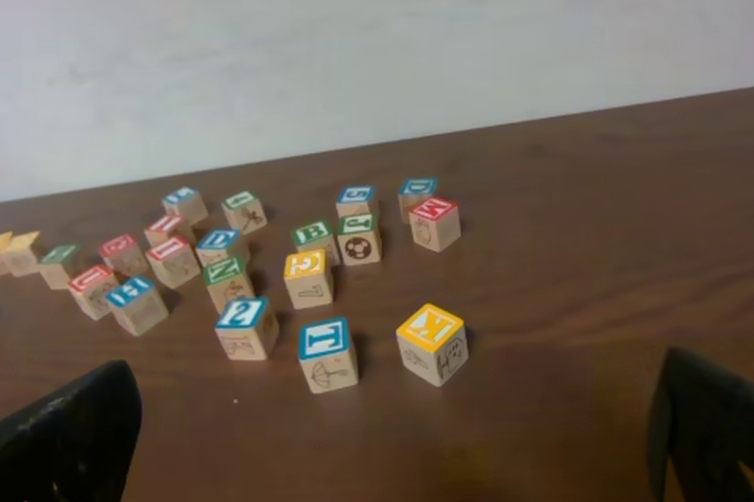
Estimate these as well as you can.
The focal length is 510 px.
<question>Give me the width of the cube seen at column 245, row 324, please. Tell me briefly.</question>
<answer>My estimate is 0.041 m.</answer>
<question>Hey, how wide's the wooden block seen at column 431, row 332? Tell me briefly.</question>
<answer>I'd put it at 0.040 m.</answer>
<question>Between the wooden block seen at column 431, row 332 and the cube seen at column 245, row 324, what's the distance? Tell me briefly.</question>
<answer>They're about 0.122 m apart.</answer>
